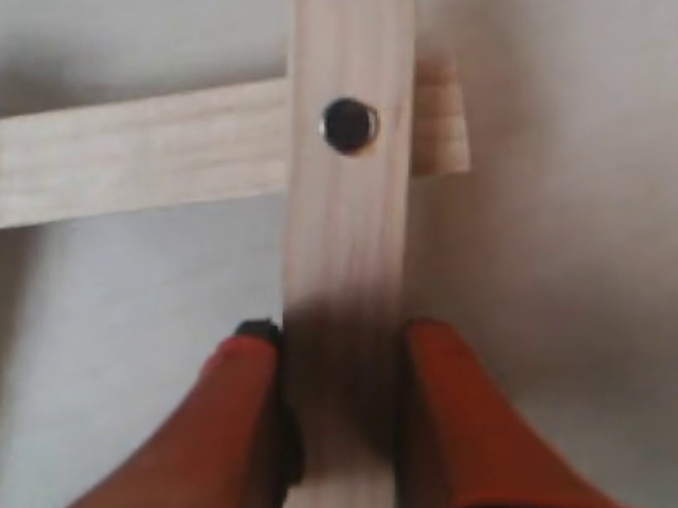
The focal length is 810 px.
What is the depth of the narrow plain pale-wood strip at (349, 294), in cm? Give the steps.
Real span ≈ 1.5 cm
Opposite edges: (285, 292), (401, 296)
Span in pixels = √((401 − 285)² + (296 − 292)²) = 116 px
Depth = focal length × real span ÷ span in pixels = 810 × 1.5 ÷ 116 = 10.5 cm
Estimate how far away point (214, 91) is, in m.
0.127
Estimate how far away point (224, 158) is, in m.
0.127
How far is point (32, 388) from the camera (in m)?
0.147
